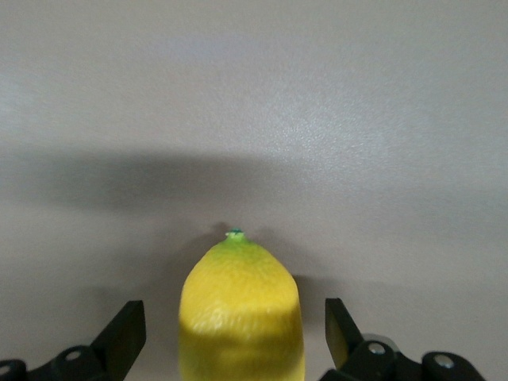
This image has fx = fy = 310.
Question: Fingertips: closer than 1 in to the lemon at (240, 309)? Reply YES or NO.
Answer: NO

